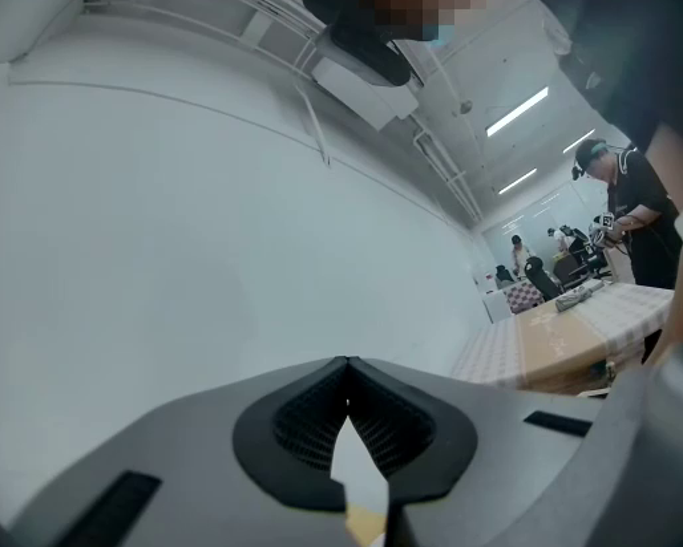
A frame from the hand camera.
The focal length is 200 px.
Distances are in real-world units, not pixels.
Operator: need distance pixel (x=443, y=235) to pixel (x=413, y=299)
Use a full sentence.
Robot: The vector from pixel (x=443, y=235) to pixel (x=413, y=299) has a length of 1703 millimetres.
Operator: Give me the depth of pixel (x=496, y=324). Use a full sentence.
Robot: The camera's distance to pixel (x=496, y=324) comes out to 1366 millimetres.
Operator: How far away does pixel (x=425, y=290) sit from the point where this was shot? Use a full sentence.
Robot: From the look of it, pixel (x=425, y=290) is 1247 millimetres from the camera.
Operator: Can you see whether pixel (x=318, y=275) or pixel (x=439, y=324) is farther from the camera? Use a full sentence.
Robot: Between pixel (x=318, y=275) and pixel (x=439, y=324), the object deeper in the scene is pixel (x=439, y=324).
